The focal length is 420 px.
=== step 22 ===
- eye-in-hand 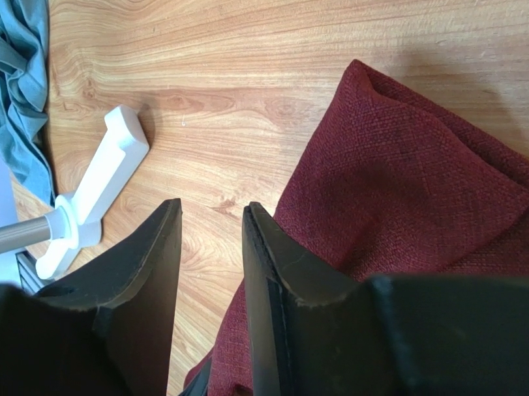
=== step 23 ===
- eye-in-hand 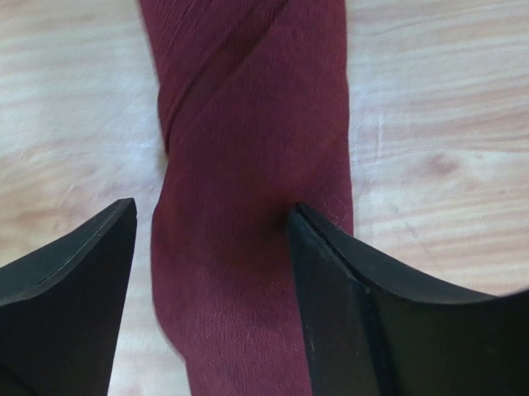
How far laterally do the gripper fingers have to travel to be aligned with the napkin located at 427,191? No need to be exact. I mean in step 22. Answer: Right: 6 cm
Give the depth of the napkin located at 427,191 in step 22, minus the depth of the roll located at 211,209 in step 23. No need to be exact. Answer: -4 cm
